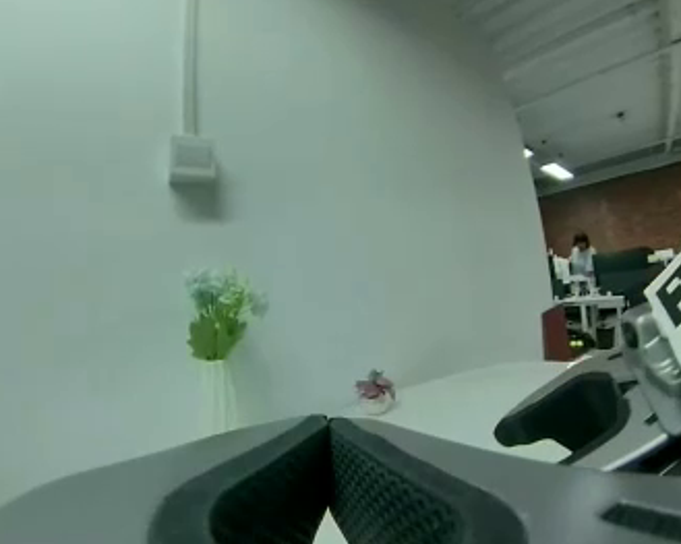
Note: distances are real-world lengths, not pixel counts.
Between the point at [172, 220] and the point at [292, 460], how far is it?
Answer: 56.5 cm
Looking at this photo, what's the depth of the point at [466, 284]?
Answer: 111.0 cm
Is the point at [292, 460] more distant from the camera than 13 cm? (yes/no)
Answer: no
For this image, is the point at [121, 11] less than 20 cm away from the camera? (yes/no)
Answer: no
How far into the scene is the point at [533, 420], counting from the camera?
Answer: 20.4 cm
